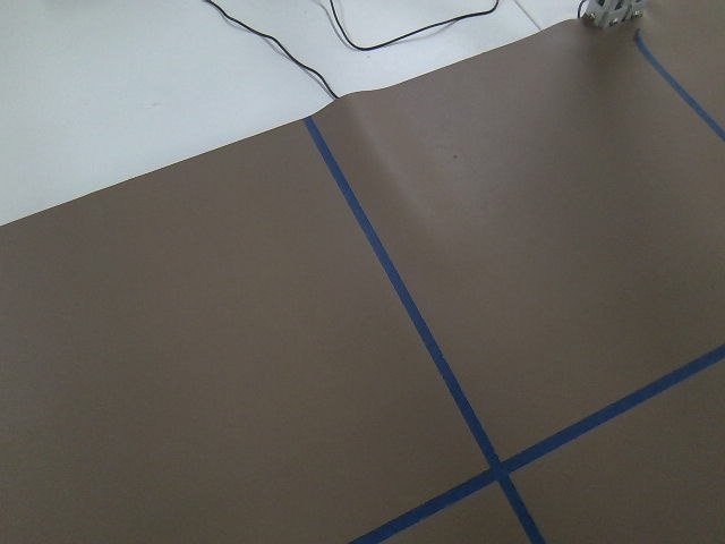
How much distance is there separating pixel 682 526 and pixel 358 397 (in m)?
0.268

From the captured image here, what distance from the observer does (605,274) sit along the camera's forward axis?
1.617 ft

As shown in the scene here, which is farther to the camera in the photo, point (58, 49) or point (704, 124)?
point (58, 49)

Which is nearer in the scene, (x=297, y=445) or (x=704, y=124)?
(x=297, y=445)

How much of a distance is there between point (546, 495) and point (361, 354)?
18.4 cm

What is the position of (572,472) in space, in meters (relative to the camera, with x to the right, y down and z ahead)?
(0.167, 0.157, 0.419)

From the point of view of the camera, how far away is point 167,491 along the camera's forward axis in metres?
0.413

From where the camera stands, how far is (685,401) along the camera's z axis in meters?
0.443

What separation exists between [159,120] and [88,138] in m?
0.092

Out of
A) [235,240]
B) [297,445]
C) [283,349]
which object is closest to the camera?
[297,445]

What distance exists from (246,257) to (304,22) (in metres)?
0.460

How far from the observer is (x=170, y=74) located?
2.420ft

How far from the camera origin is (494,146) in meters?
0.556

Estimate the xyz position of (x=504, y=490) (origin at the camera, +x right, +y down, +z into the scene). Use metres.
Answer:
(0.111, 0.169, 0.413)

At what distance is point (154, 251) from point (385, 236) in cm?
22.1

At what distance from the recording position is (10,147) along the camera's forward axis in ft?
2.233

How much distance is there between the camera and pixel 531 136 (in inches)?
22.10

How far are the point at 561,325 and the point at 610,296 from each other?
5.7 cm

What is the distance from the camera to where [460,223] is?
1.693ft

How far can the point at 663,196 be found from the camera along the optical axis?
1.737ft

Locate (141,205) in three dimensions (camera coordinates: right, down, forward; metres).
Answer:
(-0.221, -0.069, 0.524)

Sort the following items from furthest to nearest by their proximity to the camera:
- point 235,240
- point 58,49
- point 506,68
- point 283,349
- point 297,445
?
point 58,49 → point 506,68 → point 235,240 → point 283,349 → point 297,445

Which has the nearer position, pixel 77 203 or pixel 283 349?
pixel 283 349
